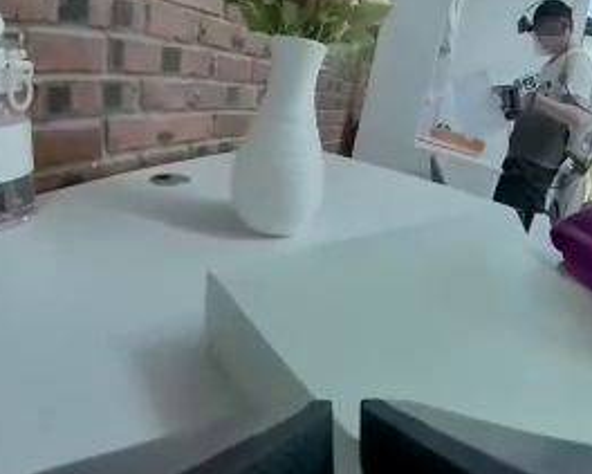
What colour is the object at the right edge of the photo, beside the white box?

It is purple.

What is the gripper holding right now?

Nothing that can be seen.

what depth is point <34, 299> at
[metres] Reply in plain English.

Point <34, 299> is at a depth of 0.225 meters.

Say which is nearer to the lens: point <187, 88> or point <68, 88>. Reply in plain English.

In the comparison between point <187, 88> and point <68, 88>, the closer to the camera is point <68, 88>.

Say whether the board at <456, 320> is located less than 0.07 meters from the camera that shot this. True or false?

false

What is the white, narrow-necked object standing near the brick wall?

It is a vase with flowers and leaves in it.

